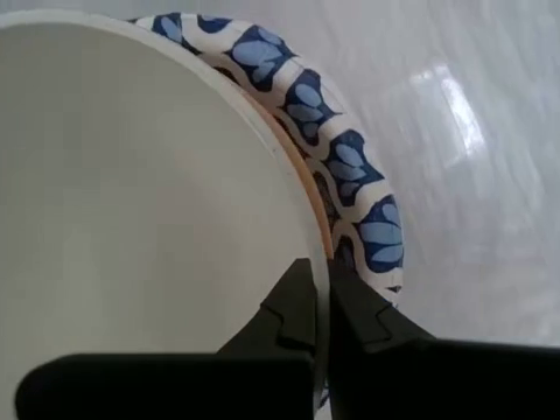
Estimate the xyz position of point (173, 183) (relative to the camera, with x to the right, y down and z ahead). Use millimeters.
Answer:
(-36, -9, 125)

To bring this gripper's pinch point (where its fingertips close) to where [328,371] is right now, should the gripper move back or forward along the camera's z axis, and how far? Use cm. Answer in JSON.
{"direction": "back", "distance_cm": 2.7}

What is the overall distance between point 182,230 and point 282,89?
0.060 m

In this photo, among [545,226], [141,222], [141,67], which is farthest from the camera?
[545,226]

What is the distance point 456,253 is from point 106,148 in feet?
0.579

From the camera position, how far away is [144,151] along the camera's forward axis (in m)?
0.121

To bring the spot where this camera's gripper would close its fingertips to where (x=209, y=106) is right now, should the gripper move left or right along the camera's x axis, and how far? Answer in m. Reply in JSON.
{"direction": "left", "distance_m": 0.027}

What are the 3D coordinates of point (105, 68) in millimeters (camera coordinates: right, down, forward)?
(-49, -40, 104)

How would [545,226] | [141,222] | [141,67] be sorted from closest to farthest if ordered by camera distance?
1. [141,67]
2. [141,222]
3. [545,226]

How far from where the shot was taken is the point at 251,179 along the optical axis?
0.112 metres

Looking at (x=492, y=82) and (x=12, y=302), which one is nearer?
(x=12, y=302)

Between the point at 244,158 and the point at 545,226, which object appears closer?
the point at 244,158

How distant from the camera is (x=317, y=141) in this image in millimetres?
130

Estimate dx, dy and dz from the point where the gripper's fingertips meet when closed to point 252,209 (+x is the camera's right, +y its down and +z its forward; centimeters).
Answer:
(-1.6, -1.9, 0.8)

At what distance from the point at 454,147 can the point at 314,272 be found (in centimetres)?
14.5

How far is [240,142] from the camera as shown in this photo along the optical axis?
107mm

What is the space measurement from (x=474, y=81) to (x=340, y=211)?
0.122 m

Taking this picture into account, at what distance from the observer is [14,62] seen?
0.340 ft

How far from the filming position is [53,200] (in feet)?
0.435

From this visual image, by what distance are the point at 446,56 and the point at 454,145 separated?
0.047 meters

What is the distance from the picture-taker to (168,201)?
0.127 metres

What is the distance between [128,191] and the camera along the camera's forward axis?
12.9 centimetres

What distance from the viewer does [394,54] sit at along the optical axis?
20.7cm

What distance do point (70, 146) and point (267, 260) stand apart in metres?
0.077

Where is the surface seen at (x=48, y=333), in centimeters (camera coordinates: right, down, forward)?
(-8.9, 4.7, 14.0)

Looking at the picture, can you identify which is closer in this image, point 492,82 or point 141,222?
point 141,222

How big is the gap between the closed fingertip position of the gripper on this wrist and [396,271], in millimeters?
39
